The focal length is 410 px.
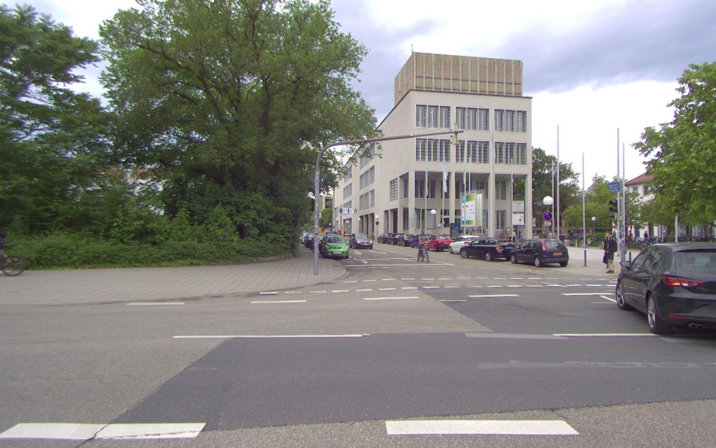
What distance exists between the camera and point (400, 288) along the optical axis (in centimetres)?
1189

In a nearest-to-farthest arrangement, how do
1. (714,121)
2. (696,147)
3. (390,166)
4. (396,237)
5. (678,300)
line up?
(678,300)
(714,121)
(696,147)
(396,237)
(390,166)

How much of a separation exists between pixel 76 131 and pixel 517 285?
62.6 feet

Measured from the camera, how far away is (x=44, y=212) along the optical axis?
16854mm

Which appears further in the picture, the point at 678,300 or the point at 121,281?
the point at 121,281

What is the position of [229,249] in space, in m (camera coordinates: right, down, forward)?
(-6.24, 1.17, 20.14)

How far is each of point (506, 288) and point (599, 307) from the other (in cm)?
288

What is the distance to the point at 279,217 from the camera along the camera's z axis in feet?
84.3

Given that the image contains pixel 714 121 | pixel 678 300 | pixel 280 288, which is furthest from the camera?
pixel 714 121

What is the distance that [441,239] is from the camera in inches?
1441

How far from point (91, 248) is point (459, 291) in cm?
1420

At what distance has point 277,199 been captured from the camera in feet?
83.7

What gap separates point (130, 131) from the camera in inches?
866

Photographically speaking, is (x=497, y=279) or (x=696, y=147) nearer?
(x=497, y=279)

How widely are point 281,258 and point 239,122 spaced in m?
7.68

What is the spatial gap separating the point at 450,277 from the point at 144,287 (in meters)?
9.70

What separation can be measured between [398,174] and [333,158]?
2953 centimetres

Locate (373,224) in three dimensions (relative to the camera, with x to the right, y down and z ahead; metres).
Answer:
(2.78, 0.09, 74.18)

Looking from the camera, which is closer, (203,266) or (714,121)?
(203,266)

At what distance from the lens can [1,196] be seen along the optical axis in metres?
17.2

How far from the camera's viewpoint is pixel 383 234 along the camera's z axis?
57.8 m

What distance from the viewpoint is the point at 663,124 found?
23.3 metres

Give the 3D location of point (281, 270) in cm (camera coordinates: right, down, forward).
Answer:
(-314, 182, 1689)
